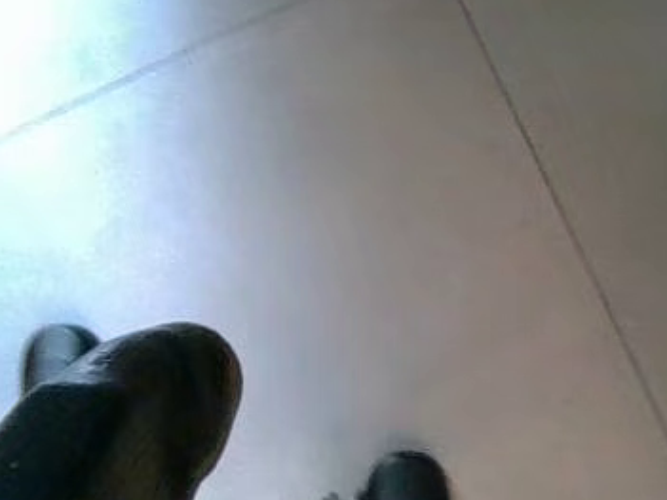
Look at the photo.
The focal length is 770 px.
Relative to the camera, pixel (489,272) sits at a depth of 0.599 metres.
Pixel (489,272) and pixel (584,149) are 0.124 metres apart.
The distance between the lens and pixel (514,305) is 0.594 metres.
Pixel (506,166) has a depth from the camera of 0.603 metres.
The distance from the camera to pixel (365,305) is 0.616 metres.
The straight-line distance between pixel (578,107) and pixel (514,305) is 0.166 metres.
